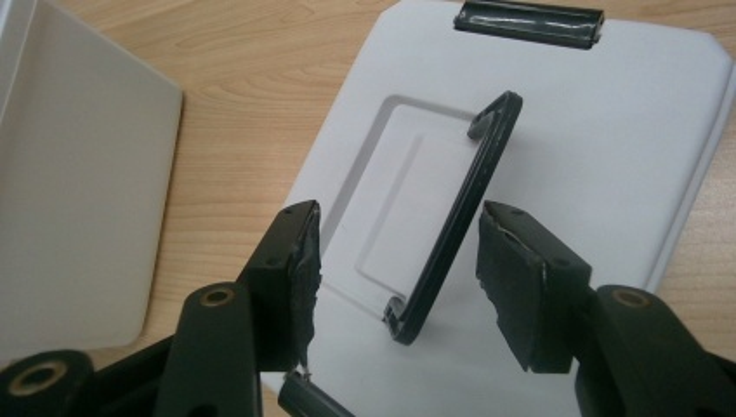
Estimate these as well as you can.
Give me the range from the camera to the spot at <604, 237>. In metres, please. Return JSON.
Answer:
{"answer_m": 0.151}
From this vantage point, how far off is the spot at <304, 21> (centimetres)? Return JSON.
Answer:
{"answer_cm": 28.8}
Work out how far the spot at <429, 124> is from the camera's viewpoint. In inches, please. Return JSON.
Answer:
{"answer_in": 7.8}
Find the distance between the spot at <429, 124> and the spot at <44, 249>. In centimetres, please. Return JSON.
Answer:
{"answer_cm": 23.6}
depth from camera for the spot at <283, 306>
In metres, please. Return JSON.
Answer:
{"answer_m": 0.074}
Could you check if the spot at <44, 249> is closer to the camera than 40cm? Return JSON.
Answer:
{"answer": true}
